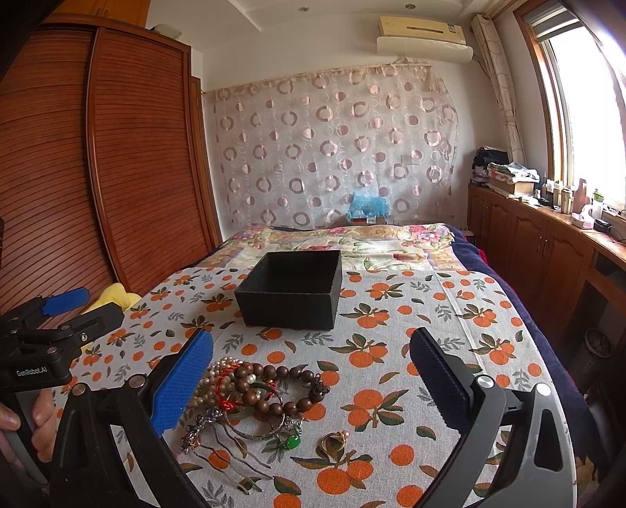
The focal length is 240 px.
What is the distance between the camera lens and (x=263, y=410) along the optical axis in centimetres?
19.1

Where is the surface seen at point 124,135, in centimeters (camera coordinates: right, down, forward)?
(-82.0, -56.2, 70.1)

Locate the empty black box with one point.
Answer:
(291, 291)

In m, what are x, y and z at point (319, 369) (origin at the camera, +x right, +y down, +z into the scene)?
(0.008, 0.115, 0.243)

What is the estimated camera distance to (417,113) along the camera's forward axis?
163.9 cm

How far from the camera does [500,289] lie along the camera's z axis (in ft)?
1.010

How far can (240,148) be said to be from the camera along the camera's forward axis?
2048 millimetres

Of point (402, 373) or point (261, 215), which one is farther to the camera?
point (261, 215)

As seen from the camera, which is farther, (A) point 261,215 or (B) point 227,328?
(A) point 261,215

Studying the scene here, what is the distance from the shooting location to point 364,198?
2.080 metres

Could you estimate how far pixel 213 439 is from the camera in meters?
0.167

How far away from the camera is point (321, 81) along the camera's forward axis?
65.87 inches

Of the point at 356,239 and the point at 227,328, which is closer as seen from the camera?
the point at 227,328

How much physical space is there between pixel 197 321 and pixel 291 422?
230 millimetres

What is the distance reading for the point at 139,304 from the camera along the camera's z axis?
401 mm

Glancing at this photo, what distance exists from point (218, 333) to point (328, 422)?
20.2 centimetres

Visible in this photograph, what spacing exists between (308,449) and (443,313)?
24.4cm

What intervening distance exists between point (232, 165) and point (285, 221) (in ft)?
2.547
